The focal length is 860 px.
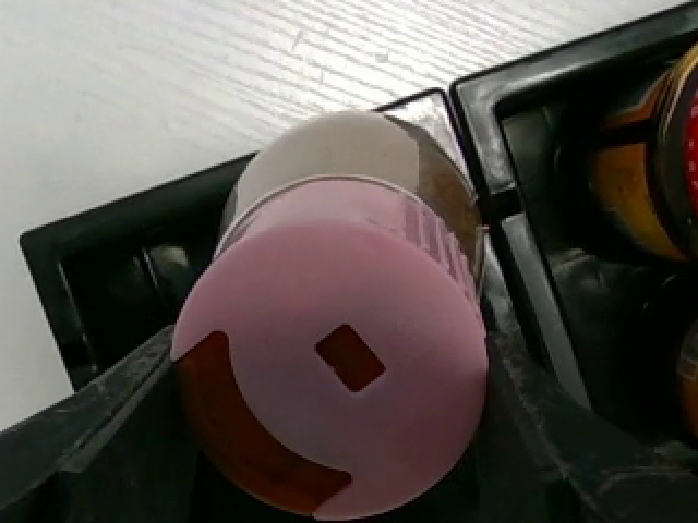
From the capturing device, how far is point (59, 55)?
0.987 ft

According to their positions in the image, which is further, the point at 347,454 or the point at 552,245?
the point at 552,245

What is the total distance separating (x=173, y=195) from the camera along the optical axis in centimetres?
23.6

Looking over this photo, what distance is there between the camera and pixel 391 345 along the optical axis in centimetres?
12.4

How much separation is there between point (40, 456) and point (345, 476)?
5.2 centimetres

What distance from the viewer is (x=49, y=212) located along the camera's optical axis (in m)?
0.304

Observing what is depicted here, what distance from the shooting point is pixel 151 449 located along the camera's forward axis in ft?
0.311

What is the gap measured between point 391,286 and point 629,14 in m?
0.218

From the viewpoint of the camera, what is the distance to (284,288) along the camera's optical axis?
12.3 cm

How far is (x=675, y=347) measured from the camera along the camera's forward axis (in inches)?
10.05

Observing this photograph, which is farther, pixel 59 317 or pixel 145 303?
pixel 145 303

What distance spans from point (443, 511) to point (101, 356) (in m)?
0.144

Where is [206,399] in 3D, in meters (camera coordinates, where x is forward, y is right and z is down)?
(0.126, -0.021, 0.020)

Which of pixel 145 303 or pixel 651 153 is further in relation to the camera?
pixel 145 303

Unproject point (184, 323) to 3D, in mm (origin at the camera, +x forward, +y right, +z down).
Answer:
(125, -24, 9)

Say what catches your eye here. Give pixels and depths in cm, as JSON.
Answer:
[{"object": "black tray", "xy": [103, 293], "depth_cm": 24.3}, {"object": "pink-capped bottle", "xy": [332, 365], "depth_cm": 12.5}]

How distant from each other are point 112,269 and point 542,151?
147 millimetres

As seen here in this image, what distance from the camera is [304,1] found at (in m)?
0.298
